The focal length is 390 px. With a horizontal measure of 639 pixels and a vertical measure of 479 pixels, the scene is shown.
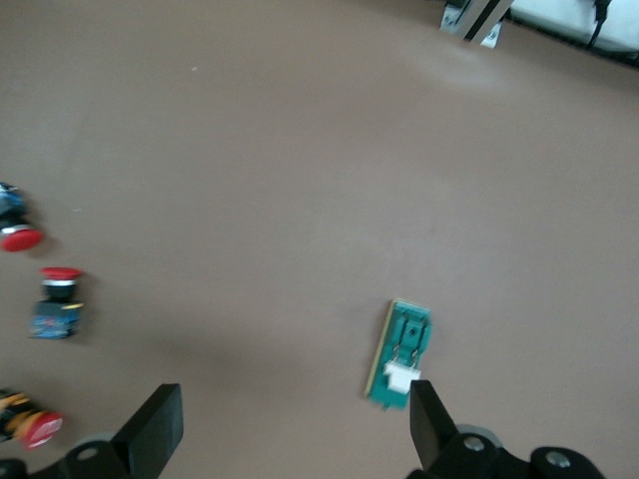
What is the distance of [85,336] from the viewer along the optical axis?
450 mm

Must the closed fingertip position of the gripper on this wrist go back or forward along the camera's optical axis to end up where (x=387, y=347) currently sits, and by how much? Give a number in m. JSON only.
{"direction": "forward", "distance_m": 0.277}

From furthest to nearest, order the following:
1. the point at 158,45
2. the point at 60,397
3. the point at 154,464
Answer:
the point at 158,45, the point at 60,397, the point at 154,464

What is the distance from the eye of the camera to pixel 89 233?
1.510 ft

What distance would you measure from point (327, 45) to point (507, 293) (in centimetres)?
39.2

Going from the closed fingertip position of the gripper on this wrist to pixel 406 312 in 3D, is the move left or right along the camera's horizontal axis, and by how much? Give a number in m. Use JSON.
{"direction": "right", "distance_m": 0.107}

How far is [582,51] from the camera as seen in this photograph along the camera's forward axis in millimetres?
519

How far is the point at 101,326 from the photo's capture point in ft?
1.484

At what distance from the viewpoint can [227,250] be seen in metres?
0.469

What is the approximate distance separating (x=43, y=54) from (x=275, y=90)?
287 mm

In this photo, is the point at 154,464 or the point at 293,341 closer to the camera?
the point at 154,464

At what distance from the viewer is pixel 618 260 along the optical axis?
499 millimetres

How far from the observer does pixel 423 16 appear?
19.99 inches

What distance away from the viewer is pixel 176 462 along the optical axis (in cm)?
44.6

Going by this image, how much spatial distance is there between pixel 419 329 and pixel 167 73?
0.437m

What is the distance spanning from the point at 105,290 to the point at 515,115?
561 millimetres

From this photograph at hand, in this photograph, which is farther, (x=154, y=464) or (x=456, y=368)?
(x=456, y=368)

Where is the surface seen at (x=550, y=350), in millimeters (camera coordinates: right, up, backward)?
(287, -135, -484)

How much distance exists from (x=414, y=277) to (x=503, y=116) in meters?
0.244

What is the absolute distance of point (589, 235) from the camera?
49.9cm

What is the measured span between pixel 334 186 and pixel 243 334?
0.698 feet

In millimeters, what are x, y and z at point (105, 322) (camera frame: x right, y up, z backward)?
(-256, -93, -453)

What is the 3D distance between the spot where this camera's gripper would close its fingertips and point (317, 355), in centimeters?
31.0

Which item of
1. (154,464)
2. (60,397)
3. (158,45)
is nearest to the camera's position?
(154,464)

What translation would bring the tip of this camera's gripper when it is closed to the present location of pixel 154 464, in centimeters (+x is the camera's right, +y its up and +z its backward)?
(-4.5, -1.0, 3.9)

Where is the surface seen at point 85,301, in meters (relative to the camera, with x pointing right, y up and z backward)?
(-0.280, -0.069, -0.453)
